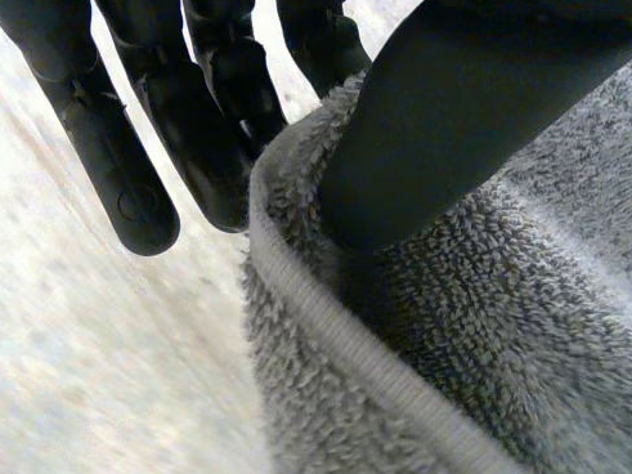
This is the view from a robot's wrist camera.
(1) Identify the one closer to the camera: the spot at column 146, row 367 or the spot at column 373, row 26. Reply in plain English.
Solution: The spot at column 146, row 367 is in front.
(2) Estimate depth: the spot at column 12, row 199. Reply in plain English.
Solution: 60.9 centimeters.
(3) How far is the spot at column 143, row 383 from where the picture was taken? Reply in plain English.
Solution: About 63.3 centimeters.
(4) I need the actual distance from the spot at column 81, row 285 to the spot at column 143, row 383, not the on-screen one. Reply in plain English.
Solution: Estimated: 14.8 centimeters.
